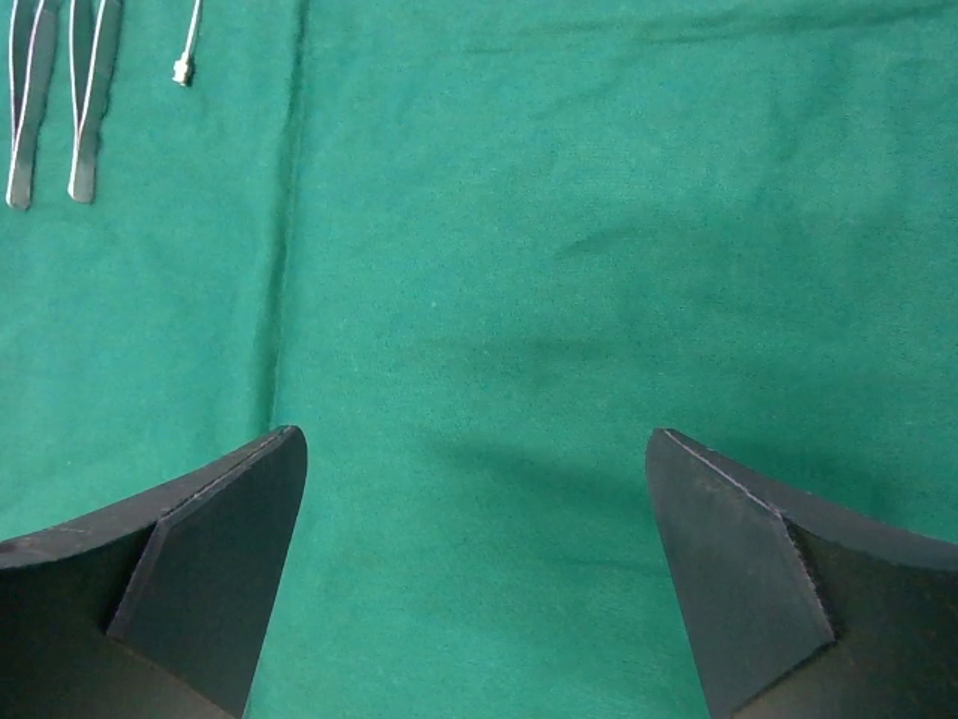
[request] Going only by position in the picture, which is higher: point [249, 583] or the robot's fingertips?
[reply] the robot's fingertips
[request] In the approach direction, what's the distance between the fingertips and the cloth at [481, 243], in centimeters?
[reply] 9.1
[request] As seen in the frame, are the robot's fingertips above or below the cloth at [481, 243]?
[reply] below
